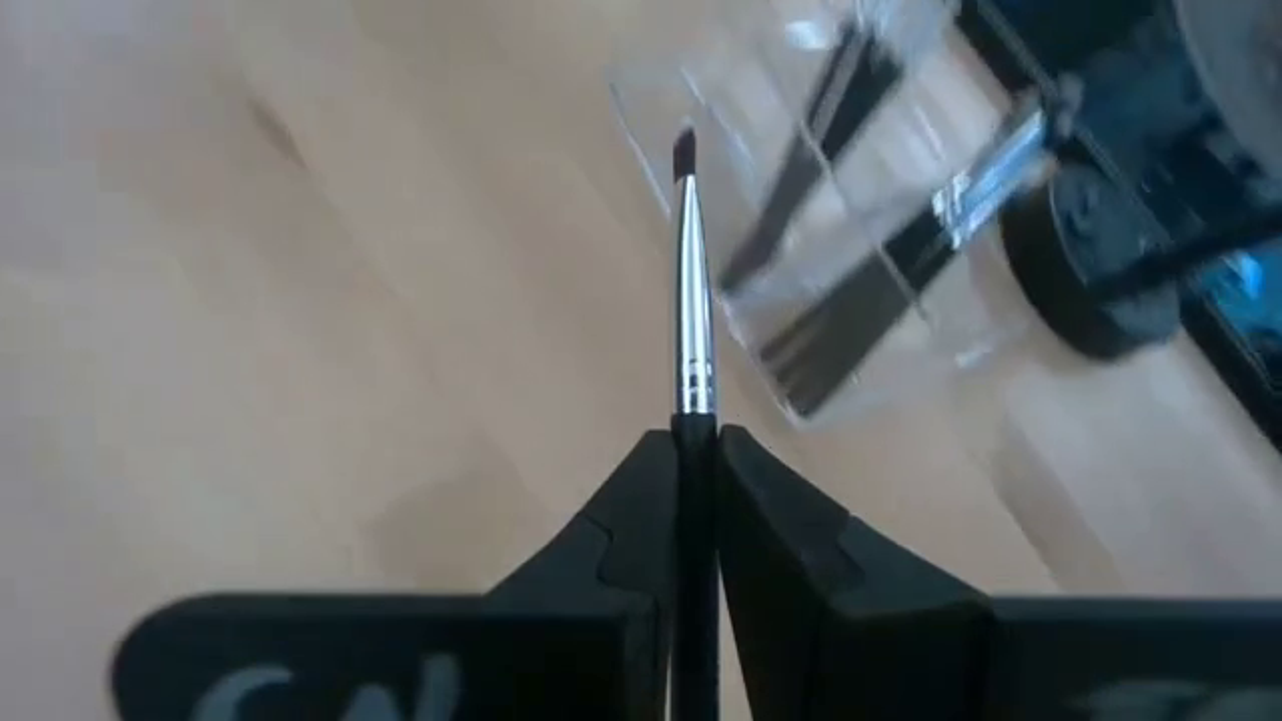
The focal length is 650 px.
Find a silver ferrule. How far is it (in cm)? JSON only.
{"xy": [968, 201], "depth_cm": 22.9}
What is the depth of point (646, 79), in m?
0.315
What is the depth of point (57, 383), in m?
0.165
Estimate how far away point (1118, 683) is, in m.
0.034
